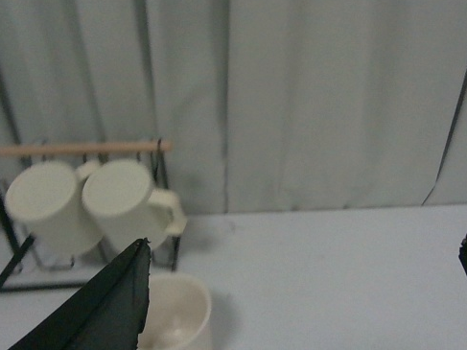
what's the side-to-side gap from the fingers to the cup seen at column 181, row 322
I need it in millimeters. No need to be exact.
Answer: left by 99 millimetres
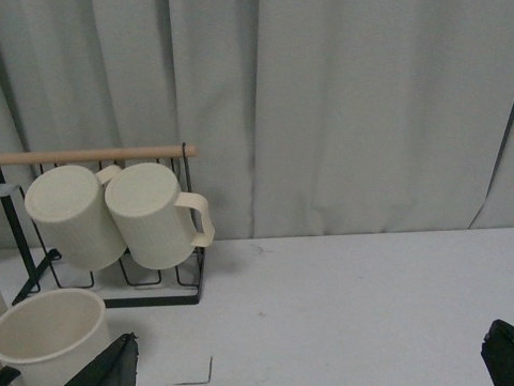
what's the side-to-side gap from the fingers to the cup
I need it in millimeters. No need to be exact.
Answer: left by 214 millimetres
